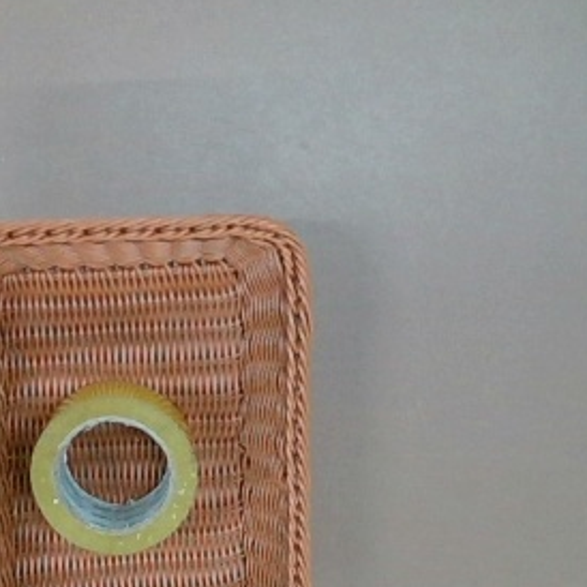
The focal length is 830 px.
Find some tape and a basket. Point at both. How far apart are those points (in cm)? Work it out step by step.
Tape: pixel (99, 525), depth ≈ 56.4 cm
Basket: pixel (185, 307), depth ≈ 57.9 cm
Difference in the image plane ≈ 16.0 cm
Depth difference = 57.9 − 56.4 = 1.5 cm
Straight-line distance = √(difference in the image plane² + depth difference²) = √(16.0² + 1.5²) = 16.1 cm
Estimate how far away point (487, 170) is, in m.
0.57
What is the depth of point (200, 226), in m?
0.53
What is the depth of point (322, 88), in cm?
56.6
